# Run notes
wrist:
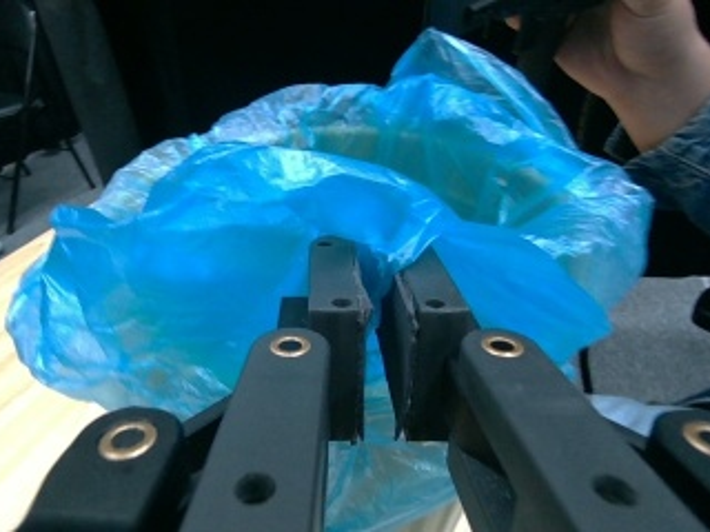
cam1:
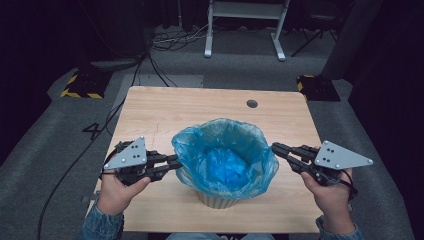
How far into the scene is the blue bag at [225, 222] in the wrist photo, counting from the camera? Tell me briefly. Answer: 116 millimetres from the camera.
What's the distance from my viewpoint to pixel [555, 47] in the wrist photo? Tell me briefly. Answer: About 301 millimetres.
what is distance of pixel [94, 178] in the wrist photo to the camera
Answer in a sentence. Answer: Its depth is about 2139 millimetres.
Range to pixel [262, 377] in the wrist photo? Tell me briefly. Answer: Somewhere near 66 millimetres.
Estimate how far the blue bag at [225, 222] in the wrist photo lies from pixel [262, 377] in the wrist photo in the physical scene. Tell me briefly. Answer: Estimated: 60 millimetres.
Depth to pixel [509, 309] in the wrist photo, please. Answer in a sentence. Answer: It's 116 millimetres away.
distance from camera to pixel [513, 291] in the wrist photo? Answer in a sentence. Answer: It's 113 millimetres away.
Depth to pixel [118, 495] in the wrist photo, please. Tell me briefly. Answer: Estimated at 48 millimetres.
